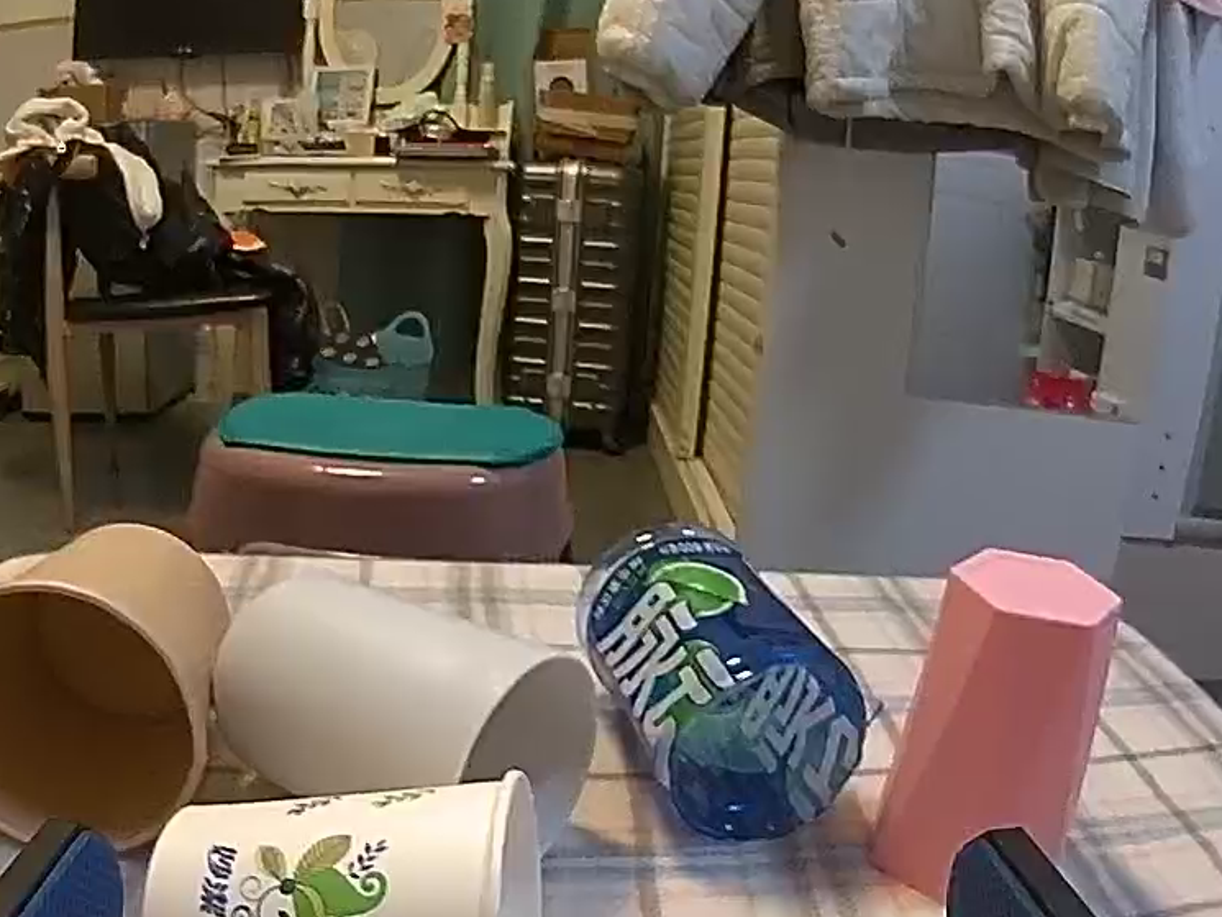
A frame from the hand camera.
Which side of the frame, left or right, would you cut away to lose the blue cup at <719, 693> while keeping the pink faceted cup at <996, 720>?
left
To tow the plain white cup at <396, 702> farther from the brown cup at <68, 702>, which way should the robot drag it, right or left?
right
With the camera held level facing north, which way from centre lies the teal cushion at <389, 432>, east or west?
west
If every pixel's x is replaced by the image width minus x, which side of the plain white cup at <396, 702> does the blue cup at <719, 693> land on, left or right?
left
